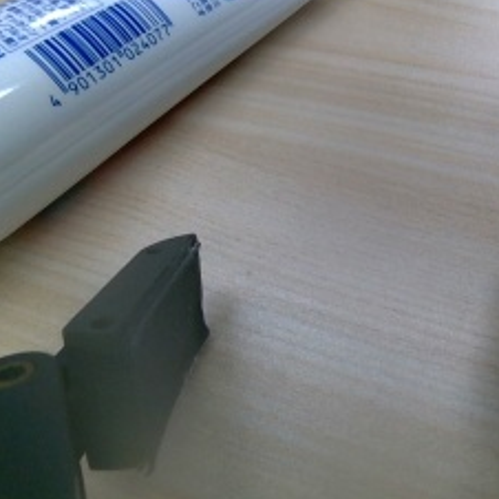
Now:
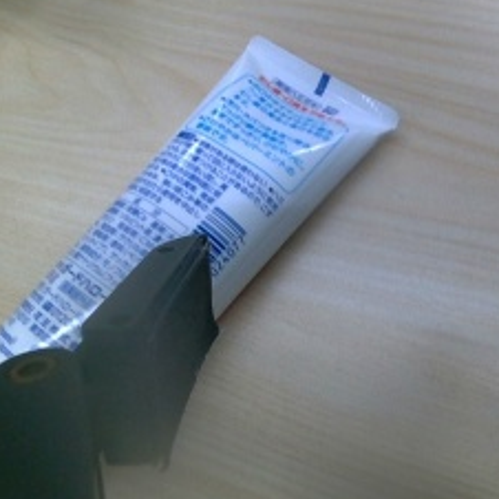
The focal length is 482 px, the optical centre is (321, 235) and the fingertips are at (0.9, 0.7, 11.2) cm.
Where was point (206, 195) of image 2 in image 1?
out of view
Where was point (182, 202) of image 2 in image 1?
out of view
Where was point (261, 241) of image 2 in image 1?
[191, 42]
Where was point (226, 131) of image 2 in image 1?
out of view
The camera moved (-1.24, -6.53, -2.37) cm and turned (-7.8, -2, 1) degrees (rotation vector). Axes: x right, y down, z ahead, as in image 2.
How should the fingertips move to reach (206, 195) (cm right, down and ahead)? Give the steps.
Same point in image 1: out of view, so can't triangulate
Estimated depth: about 13.2 cm
Right of the camera = (x - centre x) * depth / focal length = (206 - 321) * 13.2 / 482 = -3.1 cm
Down from the camera = (y - centre y) * depth / focal length = (195 - 235) * 13.2 / 482 = -1.1 cm
From the fingertips = (right, down, depth) - fingertips = (-3.1, -1.1, 13.2) - (0.9, 0.7, 11.2) = (-4.0, -1.8, 2.0) cm
Between the fingers? no
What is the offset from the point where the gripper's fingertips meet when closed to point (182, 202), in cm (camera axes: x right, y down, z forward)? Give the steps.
Same point in image 1: out of view, so can't triangulate
Estimated depth: about 13.1 cm
Right of the camera = (x - centre x) * depth / focal length = (182 - 321) * 13.1 / 482 = -3.8 cm
Down from the camera = (y - centre y) * depth / focal length = (202 - 235) * 13.1 / 482 = -0.9 cm
From the fingertips = (right, down, depth) - fingertips = (-3.8, -0.9, 13.1) - (0.9, 0.7, 11.2) = (-4.7, -1.6, 1.9) cm
Between the fingers? no
